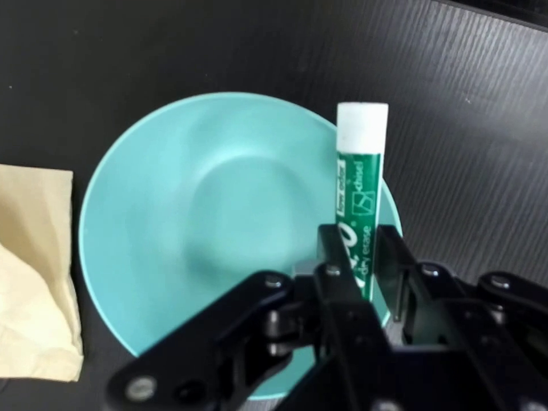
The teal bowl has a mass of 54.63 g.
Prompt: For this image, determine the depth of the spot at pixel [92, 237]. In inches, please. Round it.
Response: 10 in

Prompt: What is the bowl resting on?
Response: The bowl is resting on a dark, wood-grained surface.

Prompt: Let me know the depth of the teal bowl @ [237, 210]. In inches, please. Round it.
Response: 12 in

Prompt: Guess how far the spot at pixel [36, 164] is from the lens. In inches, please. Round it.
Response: 12 in

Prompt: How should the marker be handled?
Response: Grip it firmly but gently around the barrel and keep the cap on so the tip doesn't dry out or leave marks.

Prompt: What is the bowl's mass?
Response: The bowl's mass is 54.63 g.

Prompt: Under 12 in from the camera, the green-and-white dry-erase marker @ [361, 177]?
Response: yes

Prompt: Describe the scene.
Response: A black gripper holds a green and white dry-erase marker above a round teal bowl. The bowl sits on a dark surface, and a piece of folded tan paper or cloth lies at the left edge.

